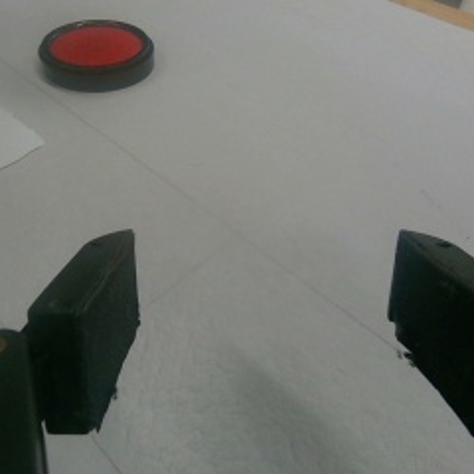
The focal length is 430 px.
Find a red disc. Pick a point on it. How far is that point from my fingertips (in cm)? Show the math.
Where the fingertips would meet: at (260, 261), depth ≈ 11.2 cm
Red disc: at (95, 46), depth ≈ 26.2 cm
Ahead = object depth − fingertip depth = 26.2 − 11.2 = 15.0 cm
Right of the fingertips ≈ -8.9 cm
Down from the fingertips ≈ -12.3 cm
Straight-line distance = √(ahead² + right² + down²) = √(15.0² + (-8.9)² + (-12.3)²) = 21.3 cm
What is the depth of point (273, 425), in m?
0.132
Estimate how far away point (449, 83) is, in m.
0.280
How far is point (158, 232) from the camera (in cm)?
18.2
